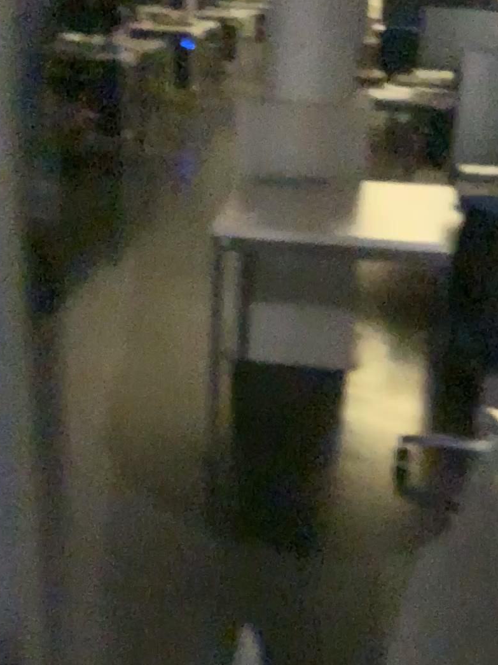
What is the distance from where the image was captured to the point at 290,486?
3.23ft

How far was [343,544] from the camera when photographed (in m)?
0.99

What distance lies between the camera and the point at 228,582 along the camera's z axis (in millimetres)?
1051

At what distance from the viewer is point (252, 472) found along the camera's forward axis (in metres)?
1.01
